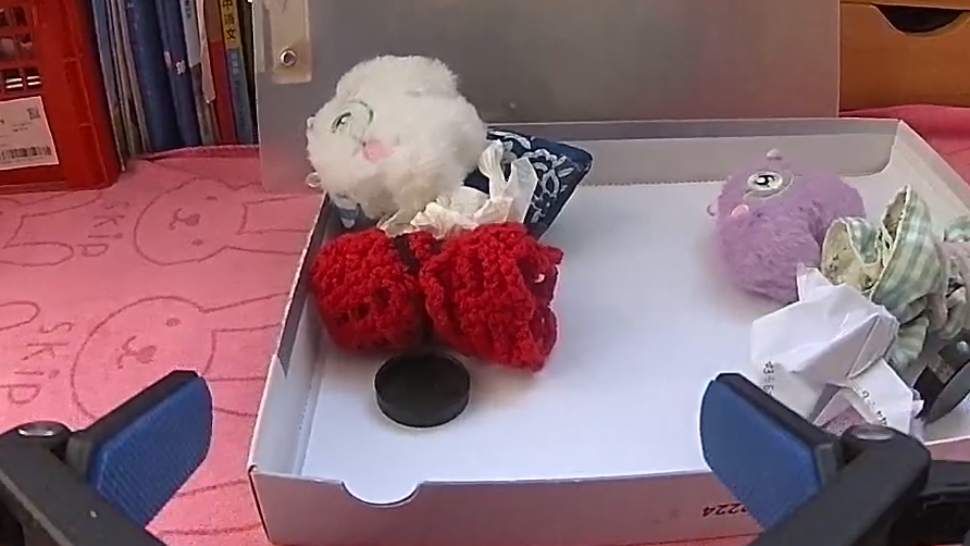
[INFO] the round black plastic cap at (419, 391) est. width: 33 mm.
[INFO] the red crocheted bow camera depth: 277 mm.
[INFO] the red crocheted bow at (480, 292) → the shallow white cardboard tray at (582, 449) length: 64 mm.
